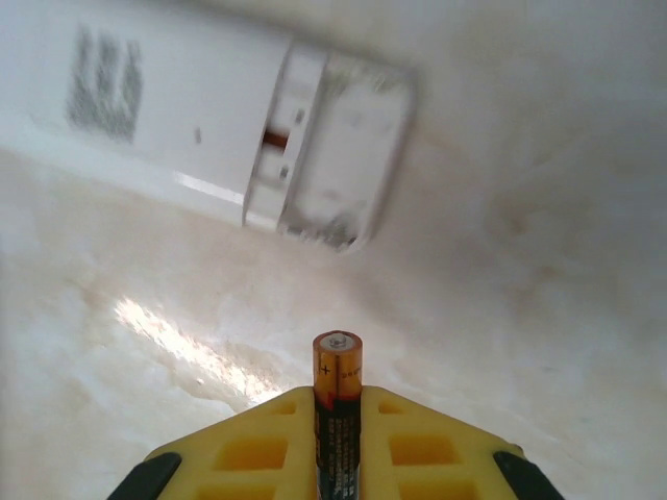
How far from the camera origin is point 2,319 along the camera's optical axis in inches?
5.84

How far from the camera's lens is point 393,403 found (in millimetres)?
81

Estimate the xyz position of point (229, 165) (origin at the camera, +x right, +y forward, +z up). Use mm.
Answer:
(-29, 113, 25)

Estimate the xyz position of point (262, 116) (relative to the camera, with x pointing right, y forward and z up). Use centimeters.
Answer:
(-1.9, 11.0, 3.7)

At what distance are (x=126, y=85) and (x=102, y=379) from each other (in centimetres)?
10.3

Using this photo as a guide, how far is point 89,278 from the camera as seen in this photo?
0.467 feet

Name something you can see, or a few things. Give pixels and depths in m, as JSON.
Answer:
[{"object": "white remote control", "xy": [199, 116], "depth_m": 0.112}]

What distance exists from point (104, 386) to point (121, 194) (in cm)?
7.1

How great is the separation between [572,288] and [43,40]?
171mm

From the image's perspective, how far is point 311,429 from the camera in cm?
7.1

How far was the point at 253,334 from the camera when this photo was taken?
0.459ft

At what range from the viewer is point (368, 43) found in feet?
0.400

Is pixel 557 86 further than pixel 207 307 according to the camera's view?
No

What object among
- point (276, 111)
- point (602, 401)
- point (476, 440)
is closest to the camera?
point (476, 440)

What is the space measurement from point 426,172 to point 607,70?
0.191ft

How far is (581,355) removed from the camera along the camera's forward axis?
0.131 m

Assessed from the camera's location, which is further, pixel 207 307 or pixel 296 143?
pixel 207 307

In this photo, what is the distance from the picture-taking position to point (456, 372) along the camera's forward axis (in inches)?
5.34
